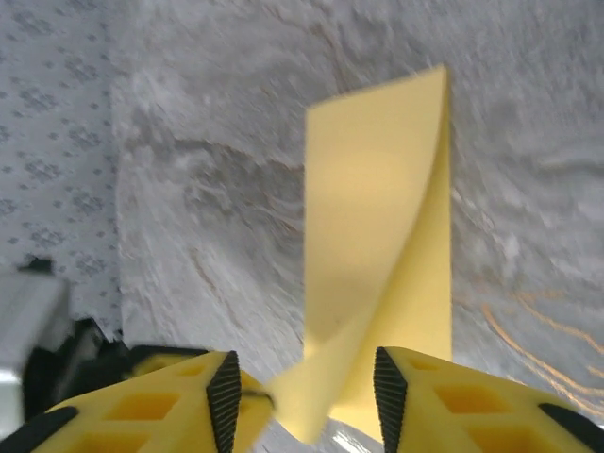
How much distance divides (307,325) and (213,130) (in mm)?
192

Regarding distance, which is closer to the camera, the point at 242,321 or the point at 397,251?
the point at 397,251

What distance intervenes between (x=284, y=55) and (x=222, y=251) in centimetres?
17.4

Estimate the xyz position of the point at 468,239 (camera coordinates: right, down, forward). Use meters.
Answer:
(0.070, 0.005, 0.156)

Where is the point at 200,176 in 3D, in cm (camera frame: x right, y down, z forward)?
(-10.0, -4.9, 35.8)

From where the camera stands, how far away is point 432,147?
16.6 centimetres

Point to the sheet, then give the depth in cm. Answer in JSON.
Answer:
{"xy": [377, 217], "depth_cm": 19.3}

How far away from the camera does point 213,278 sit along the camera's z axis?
1.147 feet

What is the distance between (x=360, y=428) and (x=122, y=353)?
0.453 ft

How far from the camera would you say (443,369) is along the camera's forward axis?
76 millimetres

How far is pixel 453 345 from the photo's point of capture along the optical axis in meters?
0.165

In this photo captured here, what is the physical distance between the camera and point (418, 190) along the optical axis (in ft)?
0.568

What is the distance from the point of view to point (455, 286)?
16.2 cm

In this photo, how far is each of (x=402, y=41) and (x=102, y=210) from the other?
0.659 meters

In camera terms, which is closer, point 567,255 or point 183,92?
point 567,255

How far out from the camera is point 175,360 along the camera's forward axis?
17.7 cm

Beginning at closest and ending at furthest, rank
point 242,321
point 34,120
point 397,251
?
point 397,251 → point 242,321 → point 34,120

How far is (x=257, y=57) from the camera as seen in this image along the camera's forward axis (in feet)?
0.881
